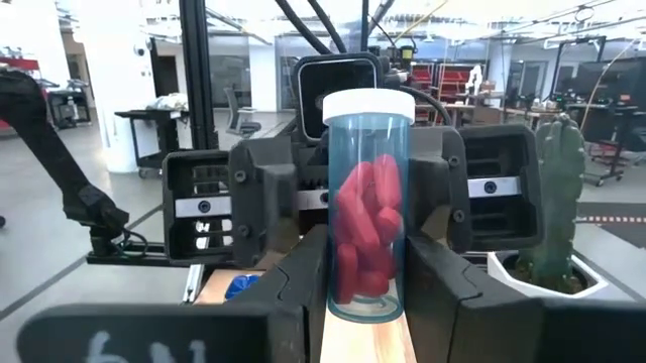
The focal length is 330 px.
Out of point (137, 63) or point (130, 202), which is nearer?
point (130, 202)

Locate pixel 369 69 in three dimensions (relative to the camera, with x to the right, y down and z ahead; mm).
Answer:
(24, -66, 186)

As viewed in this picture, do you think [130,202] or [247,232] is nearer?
[247,232]

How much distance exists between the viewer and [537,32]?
4.53 metres

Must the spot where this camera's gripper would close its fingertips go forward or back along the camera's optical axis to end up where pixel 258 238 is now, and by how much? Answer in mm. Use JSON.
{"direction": "forward", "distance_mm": 33}

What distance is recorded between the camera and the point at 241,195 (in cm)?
14.5

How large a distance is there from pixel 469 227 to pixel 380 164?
0.252 feet

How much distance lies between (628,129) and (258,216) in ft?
21.27

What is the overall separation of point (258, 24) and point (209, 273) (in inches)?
169.94

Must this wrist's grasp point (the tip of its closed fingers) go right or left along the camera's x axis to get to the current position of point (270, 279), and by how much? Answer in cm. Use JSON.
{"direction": "left", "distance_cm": 2.2}

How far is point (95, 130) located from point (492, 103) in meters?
5.74

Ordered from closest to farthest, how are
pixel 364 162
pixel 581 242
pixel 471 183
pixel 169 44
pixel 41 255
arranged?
pixel 364 162, pixel 471 183, pixel 41 255, pixel 581 242, pixel 169 44

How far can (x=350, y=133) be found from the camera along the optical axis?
9.4 centimetres

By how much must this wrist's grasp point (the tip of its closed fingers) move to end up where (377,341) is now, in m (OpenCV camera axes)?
(0.068, 0.230, 0.409)

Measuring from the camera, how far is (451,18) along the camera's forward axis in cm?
442.2

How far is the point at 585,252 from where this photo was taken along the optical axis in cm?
264.0

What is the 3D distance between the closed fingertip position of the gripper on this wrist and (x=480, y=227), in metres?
0.09

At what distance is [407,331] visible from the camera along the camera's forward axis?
21.22 inches

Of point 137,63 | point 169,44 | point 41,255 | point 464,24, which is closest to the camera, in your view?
point 41,255

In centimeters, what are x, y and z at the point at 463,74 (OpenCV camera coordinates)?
(193.7, -157.2, 464.2)

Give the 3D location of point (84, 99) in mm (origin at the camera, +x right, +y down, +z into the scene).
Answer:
(-3319, -1167, 4436)

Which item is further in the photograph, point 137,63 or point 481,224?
point 137,63

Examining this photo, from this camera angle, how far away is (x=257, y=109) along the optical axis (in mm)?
4552

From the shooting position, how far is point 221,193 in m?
0.17

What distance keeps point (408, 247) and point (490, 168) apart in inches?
4.29

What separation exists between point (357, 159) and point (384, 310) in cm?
4.4

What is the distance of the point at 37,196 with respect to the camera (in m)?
3.31
